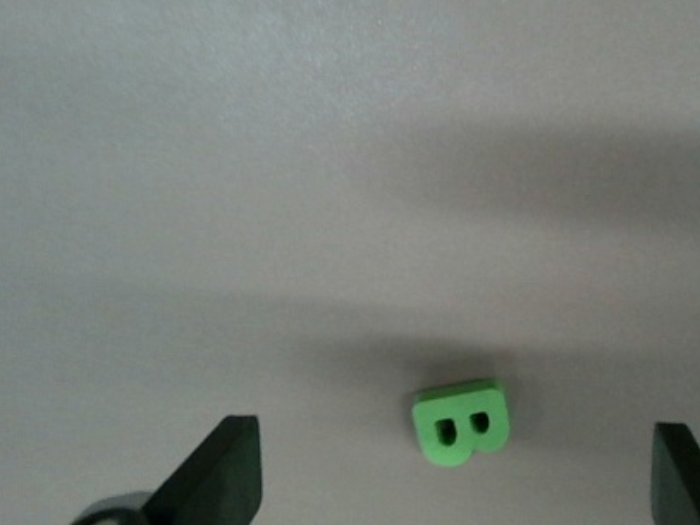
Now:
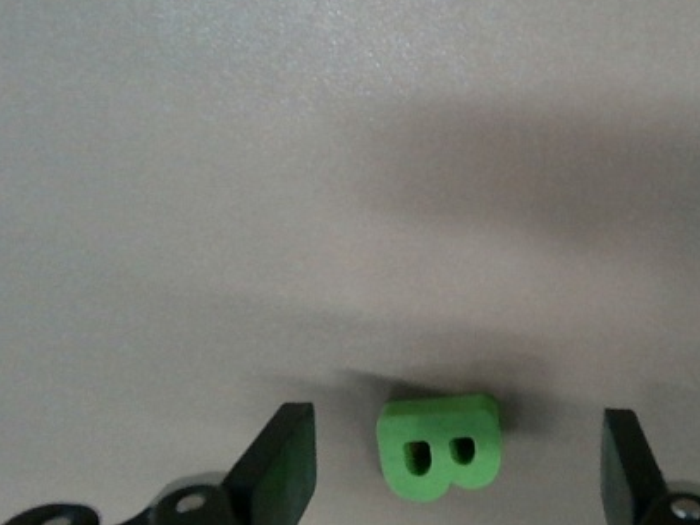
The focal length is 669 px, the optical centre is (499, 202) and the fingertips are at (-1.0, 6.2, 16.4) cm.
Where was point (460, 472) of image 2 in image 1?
[479, 440]
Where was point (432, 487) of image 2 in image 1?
[459, 454]
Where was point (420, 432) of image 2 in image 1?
[446, 412]
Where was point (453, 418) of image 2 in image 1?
[471, 397]
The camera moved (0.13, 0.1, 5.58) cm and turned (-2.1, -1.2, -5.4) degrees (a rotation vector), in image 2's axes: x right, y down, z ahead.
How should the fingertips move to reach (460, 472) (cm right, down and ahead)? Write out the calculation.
Same point in image 1: (479, 440)
Lens distortion: small
With the camera's turn undone = (479, 440) rotated by (2.1, 1.2, 5.4) degrees = (472, 410)
Disparity in y = 410 - 472 = -62 px
Pixels from centre = 410 - 202 = 208 px
Depth = (focal length * move down - pixels from centre * move ahead) / disparity = (669 * 0.1 - 208 * 5.58) / (-62) = (66.9 - 1160.64) / (-62) = -1093.74 / (-62) = 17.6 cm
Right of the camera = (x - centre x) * depth / focal length = (460 - 499) * 17.6 / 669 = -1.0 cm
Down from the camera = (y - centre y) * depth / focal length = (472 - 202) * 17.6 / 669 = 7.1 cm
Offset = (right, down, depth) - fingertips = (-1.0, 7.1, 17.6) - (-1.0, 6.2, 16.4) = (0.0, 0.9, 1.2) cm
Between the fingers? maybe
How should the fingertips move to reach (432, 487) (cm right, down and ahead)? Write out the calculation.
Same point in image 1: (459, 454)
Lens distortion: small
With the camera's turn undone = (459, 454) rotated by (2.1, 1.2, 5.4) degrees = (451, 422)
Disparity in y = 422 - 487 = -65 px
Pixels from centre = 422 - 202 = 220 px
Depth = (focal length * move down - pixels from centre * move ahead) / disparity = (669 * 0.1 - 220 * 5.58) / (-65) = (66.9 - 1227.6) / (-65) = -1160.7 / (-65) = 17.9 cm
Right of the camera = (x - centre x) * depth / focal length = (432 - 499) * 17.9 / 669 = -1.8 cm
Down from the camera = (y - centre y) * depth / focal length = (487 - 202) * 17.9 / 669 = 7.6 cm
Offset = (right, down, depth) - fingertips = (-1.8, 7.6, 17.9) - (-1.0, 6.2, 16.4) = (-0.8, 1.4, 1.5) cm
Between the fingers? maybe
